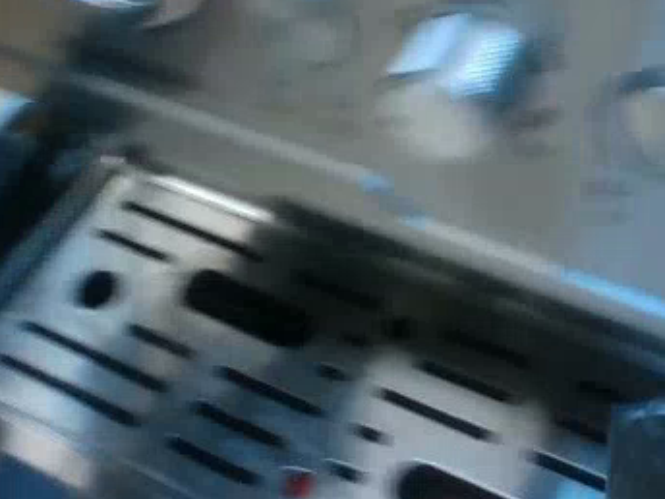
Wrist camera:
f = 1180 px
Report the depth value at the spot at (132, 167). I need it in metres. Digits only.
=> 0.481
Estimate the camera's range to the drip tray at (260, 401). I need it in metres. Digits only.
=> 0.405
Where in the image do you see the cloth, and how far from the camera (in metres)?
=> not in frame
